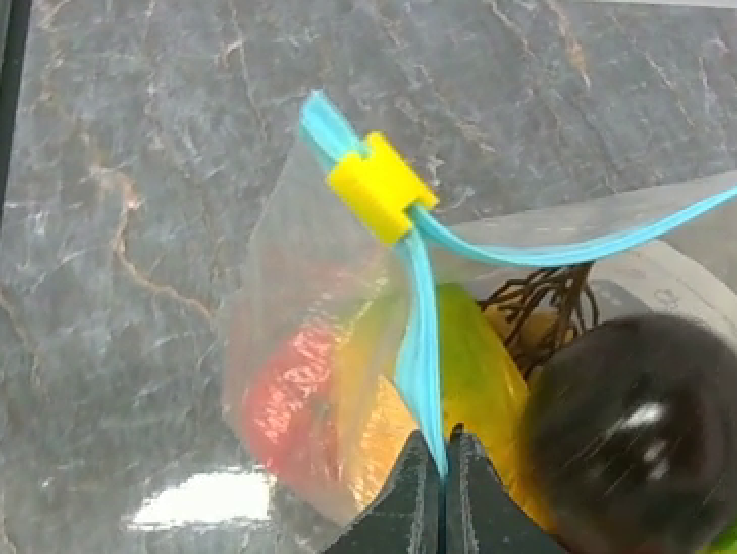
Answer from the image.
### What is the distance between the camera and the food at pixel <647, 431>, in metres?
0.169 m

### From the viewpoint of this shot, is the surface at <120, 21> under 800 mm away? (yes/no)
Yes

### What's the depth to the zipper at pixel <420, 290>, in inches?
5.0 in

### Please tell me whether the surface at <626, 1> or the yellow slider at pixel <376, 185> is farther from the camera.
The surface at <626, 1>

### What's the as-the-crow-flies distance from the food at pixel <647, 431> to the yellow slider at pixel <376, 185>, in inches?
3.6 in

